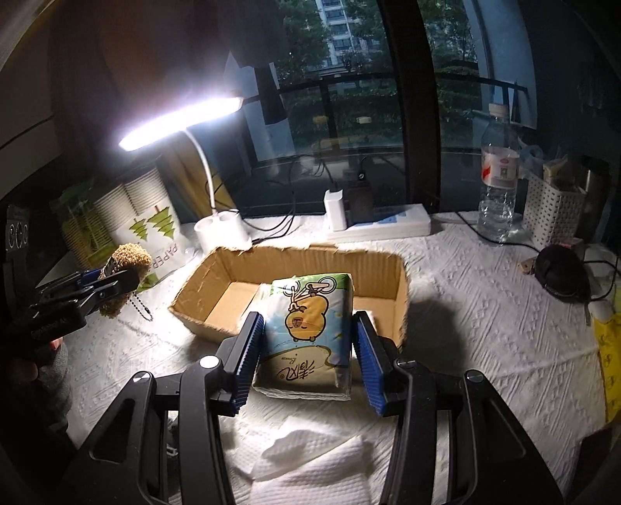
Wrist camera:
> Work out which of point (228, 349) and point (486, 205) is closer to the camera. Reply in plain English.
The nearer one is point (228, 349).
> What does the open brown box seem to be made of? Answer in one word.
Cardboard
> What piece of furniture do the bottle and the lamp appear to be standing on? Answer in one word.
Table
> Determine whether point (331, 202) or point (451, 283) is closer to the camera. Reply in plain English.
Pretty sure it's point (451, 283).
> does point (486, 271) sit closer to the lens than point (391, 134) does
yes
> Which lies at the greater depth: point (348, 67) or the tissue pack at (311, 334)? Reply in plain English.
I'd go with point (348, 67).
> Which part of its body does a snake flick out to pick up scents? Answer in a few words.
Its forked tongue
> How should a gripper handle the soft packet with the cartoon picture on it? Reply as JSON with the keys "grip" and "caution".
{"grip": "gentle, from both sides", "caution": "avoid squeezing hard, as the soft pack can crush or tear"}
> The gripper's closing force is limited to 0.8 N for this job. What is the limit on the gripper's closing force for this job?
The closing force is limited to 0.8 N.
